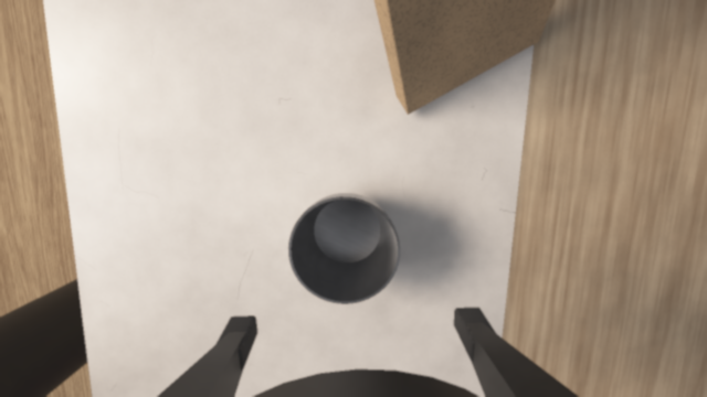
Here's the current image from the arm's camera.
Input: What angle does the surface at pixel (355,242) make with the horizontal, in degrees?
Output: 0°
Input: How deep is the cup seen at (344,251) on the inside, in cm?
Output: 4.4 cm
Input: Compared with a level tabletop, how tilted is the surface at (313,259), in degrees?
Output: 76°
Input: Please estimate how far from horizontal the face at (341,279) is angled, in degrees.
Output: 79°
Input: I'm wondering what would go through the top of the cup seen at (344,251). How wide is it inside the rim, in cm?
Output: 6.1 cm
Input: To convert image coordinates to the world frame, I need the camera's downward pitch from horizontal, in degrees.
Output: 80°
